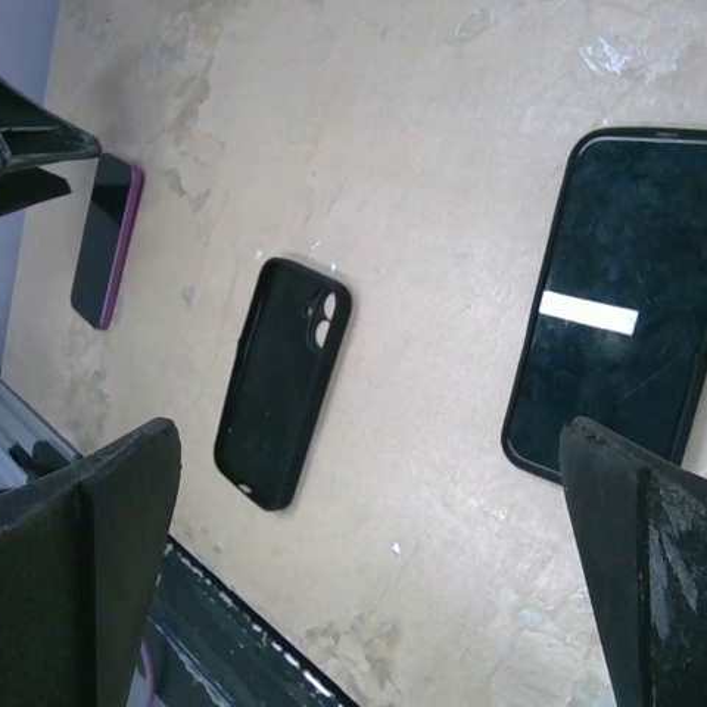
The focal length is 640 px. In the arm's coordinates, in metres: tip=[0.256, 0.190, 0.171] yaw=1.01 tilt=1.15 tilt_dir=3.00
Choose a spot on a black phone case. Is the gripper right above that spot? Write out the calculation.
Black phone case: at (280, 371)
Spot straight below the gripper: (627, 425)
Error right in the image ≈ -0.214 m
Error up in the image ≈ 0.034 m
Image right, in the arm's axes = (cos(yaw), sin(yaw)) = (cos(1.01), sin(1.01)) = (0.532, 0.847)
Image up, in the arm's axes = (-sin(yaw), cos(yaw)) = (-0.847, 0.532)
Move = error right · image right + error up · image up = -0.214 · (0.532, 0.847) + 0.034 · (-0.847, 0.532) = (-0.143, -0.163) m
New position = tip + move = (0.256, 0.190) + (-0.143, -0.163) = (0.113, 0.027) m
Distance to move = √((-0.143)² + (-0.163)²) = 0.217 m
Lined up (within 0.02 m)? 0.217 ≥ 0.02, so no
